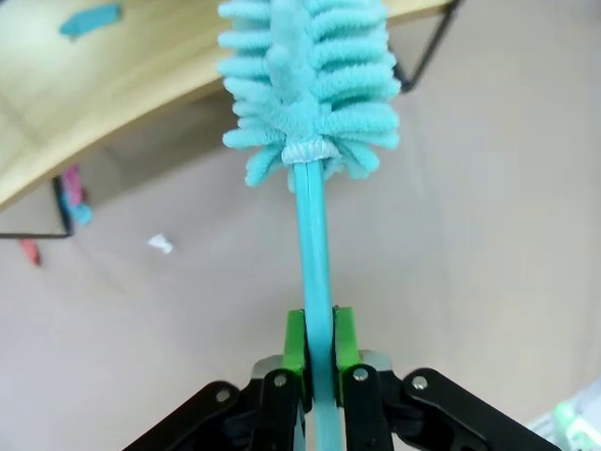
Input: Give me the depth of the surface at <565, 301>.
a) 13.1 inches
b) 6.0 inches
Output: a)
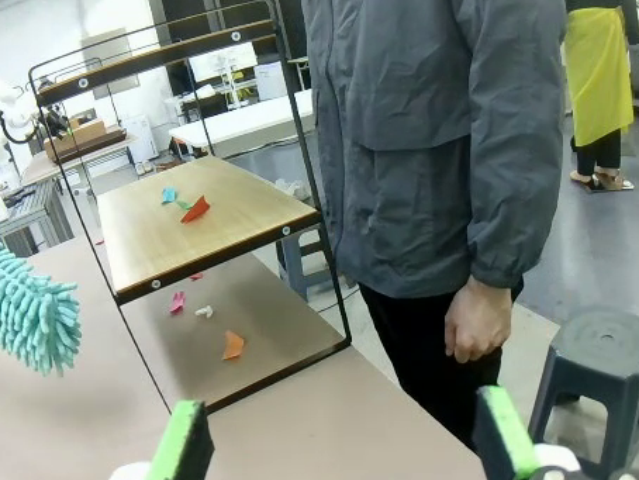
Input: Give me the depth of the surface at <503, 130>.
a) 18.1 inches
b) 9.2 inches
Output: a)
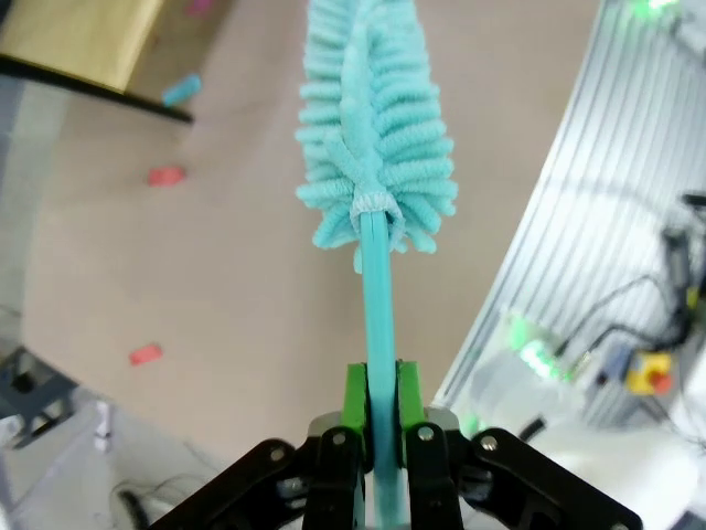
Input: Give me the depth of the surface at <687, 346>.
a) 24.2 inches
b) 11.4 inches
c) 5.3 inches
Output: a)
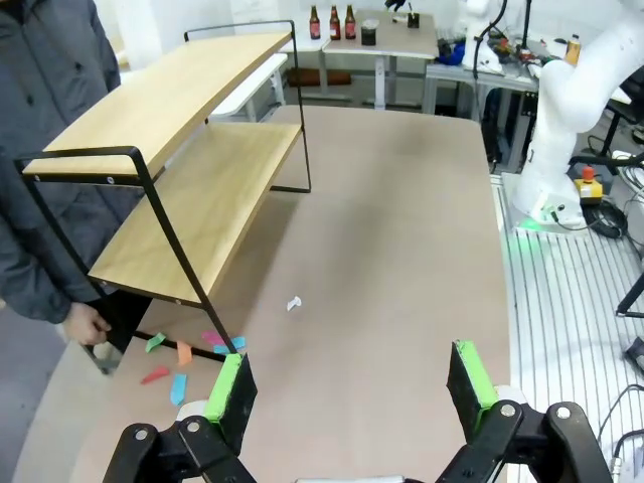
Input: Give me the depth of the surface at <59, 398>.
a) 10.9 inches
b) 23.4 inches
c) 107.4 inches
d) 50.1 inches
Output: d)
